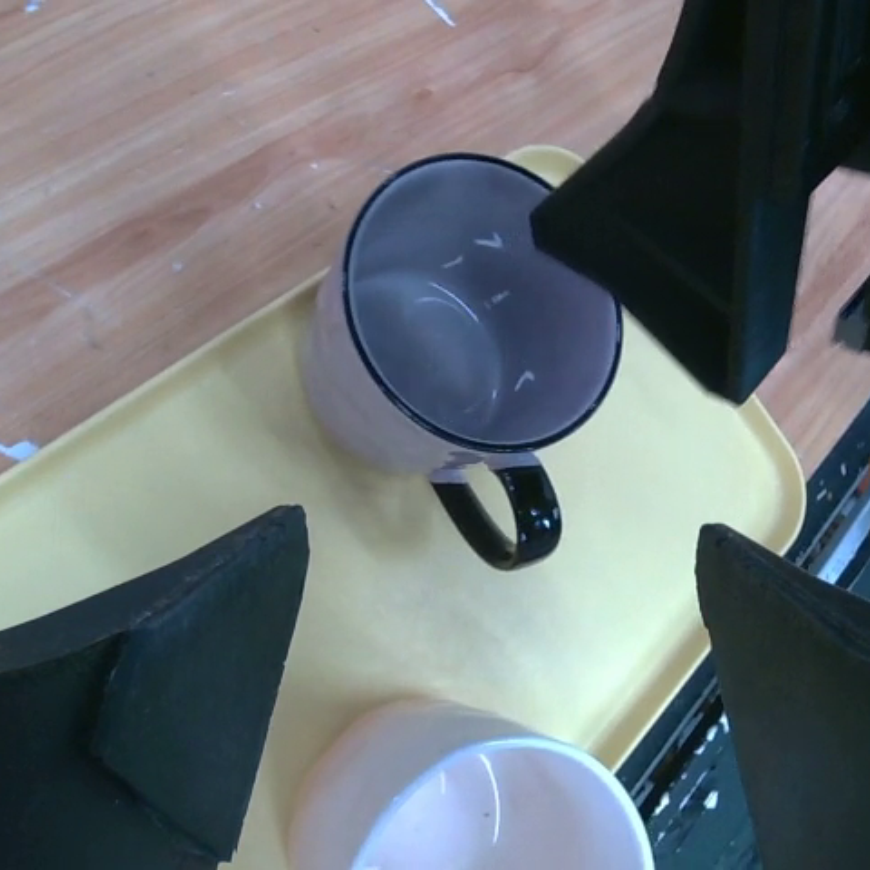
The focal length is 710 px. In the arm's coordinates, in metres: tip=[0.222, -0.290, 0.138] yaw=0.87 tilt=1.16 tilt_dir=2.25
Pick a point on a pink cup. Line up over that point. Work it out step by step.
Pink cup: at (477, 818)
Going straight down, the gripper lands at: (361, 563)
Offset right in the image: about 0.049 m
Offset up in the image: about -0.089 m
Image right, in the arm's axes = (cos(yaw), sin(yaw)) = (cos(0.87), sin(0.87)) = (0.645, 0.764)
Image up, in the arm's axes = (-sin(yaw), cos(yaw)) = (-0.764, 0.645)
Move = offset right * image right + offset up * image up = 0.049 * (0.645, 0.764) + (-0.089) * (-0.764, 0.645) = (0.100, -0.020) m
Goal = tip + move = (0.222, -0.290) + (0.100, -0.020) = (0.322, -0.310) m
Length of the move = sqrt(0.100^2 + (-0.020)^2) = 0.102 m
Lined up already (within 0.02 m)? 0.102 >= 0.02, so no
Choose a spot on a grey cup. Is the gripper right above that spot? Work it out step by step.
Grey cup: at (455, 318)
Going straight down, the gripper lands at: (361, 563)
Offset right in the image: about 0.026 m
Offset up in the image: about 0.095 m
Image right, in the arm's axes = (cos(yaw), sin(yaw)) = (cos(0.87), sin(0.87)) = (0.645, 0.764)
Image up, in the arm's axes = (-sin(yaw), cos(yaw)) = (-0.764, 0.645)
Move = offset right * image right + offset up * image up = 0.026 * (0.645, 0.764) + 0.095 * (-0.764, 0.645) = (-0.056, 0.081) m
Goal = tip + move = (0.222, -0.290) + (-0.056, 0.081) = (0.166, -0.209) m
Length of the move = sqrt((-0.056)^2 + 0.081^2) = 0.098 m
Lined up (within 0.02 m)? 0.098 >= 0.02, so no
